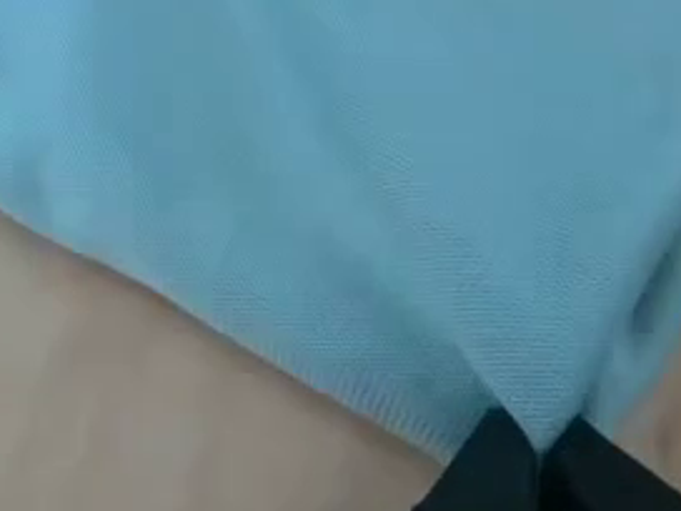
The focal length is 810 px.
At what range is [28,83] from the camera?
0.142 meters

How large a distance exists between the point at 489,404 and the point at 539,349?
0.011m

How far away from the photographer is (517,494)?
0.076m

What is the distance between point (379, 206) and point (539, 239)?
2.6 cm

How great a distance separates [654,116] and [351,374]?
0.068 metres

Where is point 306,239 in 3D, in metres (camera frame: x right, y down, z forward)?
(-0.005, -0.002, 0.131)

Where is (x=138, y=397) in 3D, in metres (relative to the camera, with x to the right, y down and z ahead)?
(-0.030, 0.022, 0.126)

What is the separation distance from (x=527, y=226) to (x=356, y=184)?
0.093 feet

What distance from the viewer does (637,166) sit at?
13.2 centimetres

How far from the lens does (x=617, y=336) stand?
0.124m

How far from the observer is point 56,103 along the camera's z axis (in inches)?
5.52

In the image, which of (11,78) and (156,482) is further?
(11,78)

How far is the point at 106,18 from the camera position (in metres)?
0.145

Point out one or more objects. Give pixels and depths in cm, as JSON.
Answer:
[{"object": "light blue towel", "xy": [329, 129], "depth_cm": 13.7}]

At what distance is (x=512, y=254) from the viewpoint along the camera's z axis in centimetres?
12.7

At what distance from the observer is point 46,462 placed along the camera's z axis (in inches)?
4.86

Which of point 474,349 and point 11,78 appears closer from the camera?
point 474,349
